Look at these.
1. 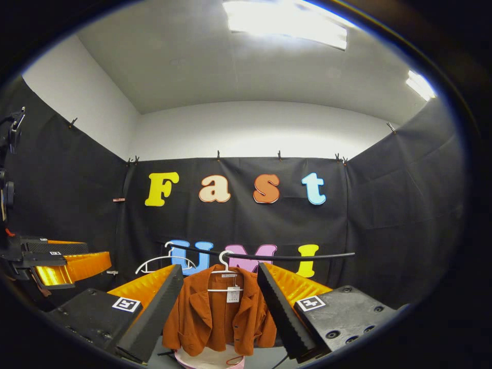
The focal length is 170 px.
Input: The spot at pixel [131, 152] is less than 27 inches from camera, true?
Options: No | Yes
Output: No
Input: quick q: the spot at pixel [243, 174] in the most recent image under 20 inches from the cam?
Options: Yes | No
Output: No
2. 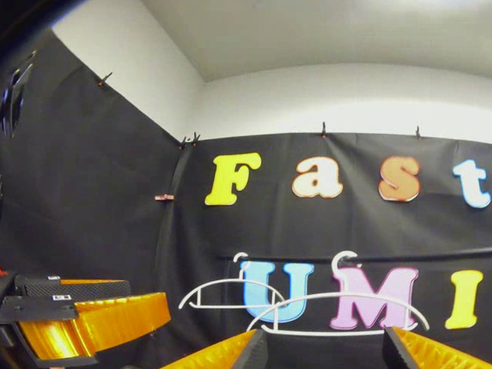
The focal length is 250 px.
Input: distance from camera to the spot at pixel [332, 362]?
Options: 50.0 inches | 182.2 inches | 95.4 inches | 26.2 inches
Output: 26.2 inches
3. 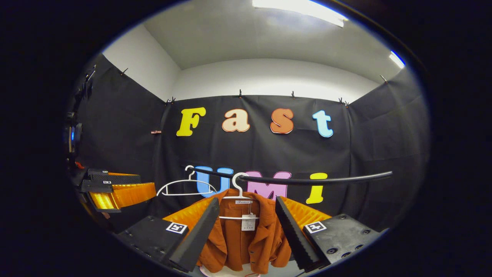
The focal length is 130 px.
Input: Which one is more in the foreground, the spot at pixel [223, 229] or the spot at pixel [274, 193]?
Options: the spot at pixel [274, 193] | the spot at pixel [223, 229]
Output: the spot at pixel [223, 229]
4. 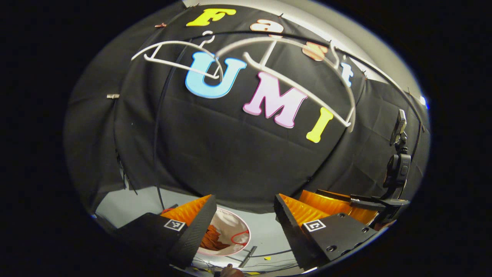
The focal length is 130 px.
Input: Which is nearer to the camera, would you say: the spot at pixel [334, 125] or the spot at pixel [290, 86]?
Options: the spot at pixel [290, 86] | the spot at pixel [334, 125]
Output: the spot at pixel [290, 86]
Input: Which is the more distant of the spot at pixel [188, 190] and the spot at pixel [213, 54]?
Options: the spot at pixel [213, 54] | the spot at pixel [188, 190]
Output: the spot at pixel [188, 190]
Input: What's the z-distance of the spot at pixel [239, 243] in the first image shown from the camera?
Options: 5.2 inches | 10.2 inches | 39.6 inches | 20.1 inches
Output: 39.6 inches
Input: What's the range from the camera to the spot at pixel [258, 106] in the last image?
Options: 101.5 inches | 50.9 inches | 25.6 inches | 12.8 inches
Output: 25.6 inches
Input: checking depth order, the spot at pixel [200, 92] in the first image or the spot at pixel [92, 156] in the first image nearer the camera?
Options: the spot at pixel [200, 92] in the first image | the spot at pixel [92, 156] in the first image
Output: the spot at pixel [92, 156] in the first image
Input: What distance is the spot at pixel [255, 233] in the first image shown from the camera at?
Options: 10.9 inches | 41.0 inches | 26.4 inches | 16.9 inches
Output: 41.0 inches
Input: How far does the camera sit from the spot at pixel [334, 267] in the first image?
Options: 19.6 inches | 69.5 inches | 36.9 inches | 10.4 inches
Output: 36.9 inches
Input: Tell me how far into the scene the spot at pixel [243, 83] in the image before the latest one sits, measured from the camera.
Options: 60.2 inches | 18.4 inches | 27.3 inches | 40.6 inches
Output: 60.2 inches
